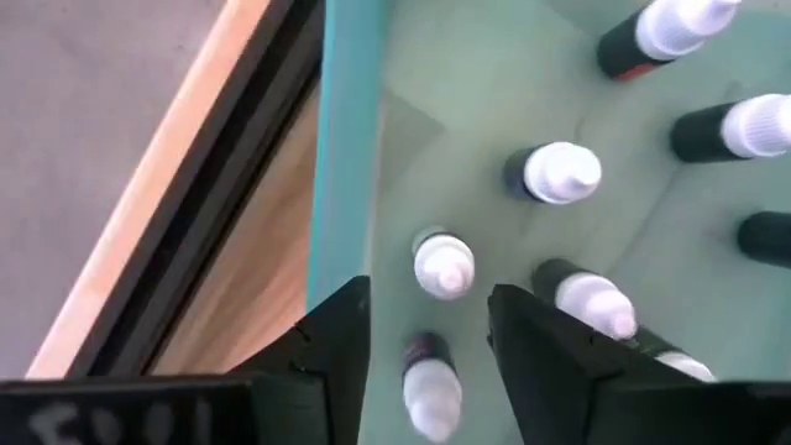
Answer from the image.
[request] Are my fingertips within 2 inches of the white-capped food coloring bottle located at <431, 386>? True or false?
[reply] true
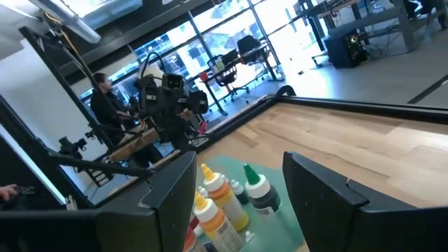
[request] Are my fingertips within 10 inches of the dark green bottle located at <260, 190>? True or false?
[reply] true
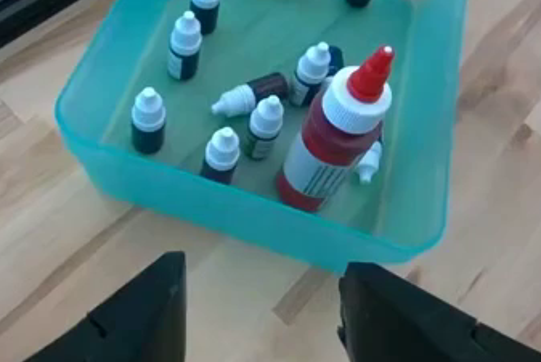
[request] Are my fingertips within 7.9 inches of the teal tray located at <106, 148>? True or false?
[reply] true
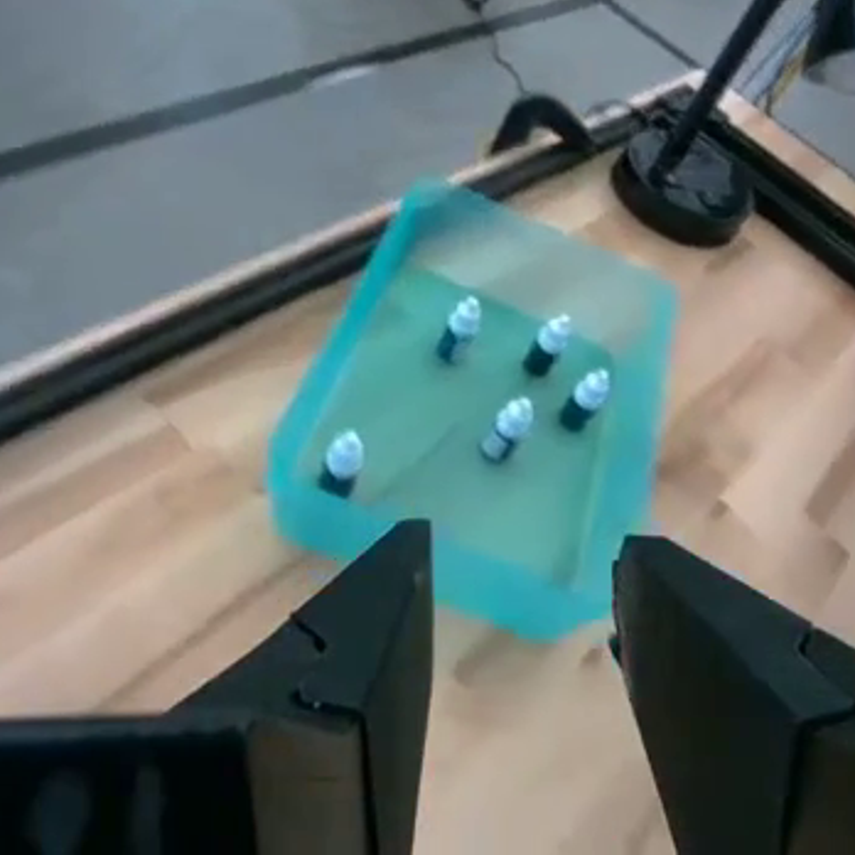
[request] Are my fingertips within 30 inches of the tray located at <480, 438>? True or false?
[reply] true
